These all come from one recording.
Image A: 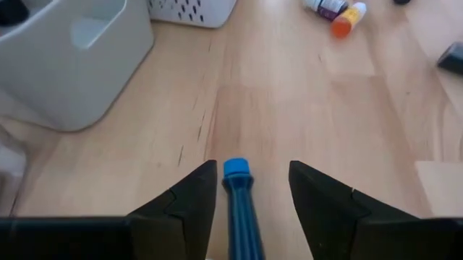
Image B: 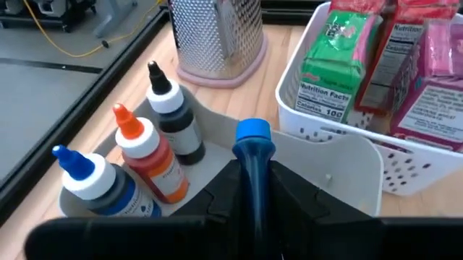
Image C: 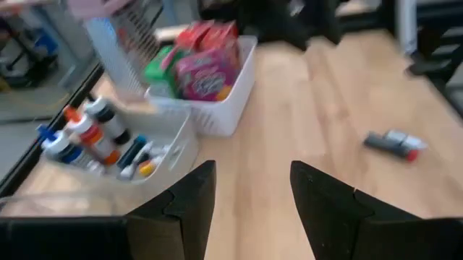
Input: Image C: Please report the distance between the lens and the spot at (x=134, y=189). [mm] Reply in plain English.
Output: Approximately 292mm.
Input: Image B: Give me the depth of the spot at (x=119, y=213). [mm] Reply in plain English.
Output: Maybe 168mm.
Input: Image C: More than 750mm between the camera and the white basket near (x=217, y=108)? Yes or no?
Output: No
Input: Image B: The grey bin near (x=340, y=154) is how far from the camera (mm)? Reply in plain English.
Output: Maybe 181mm.
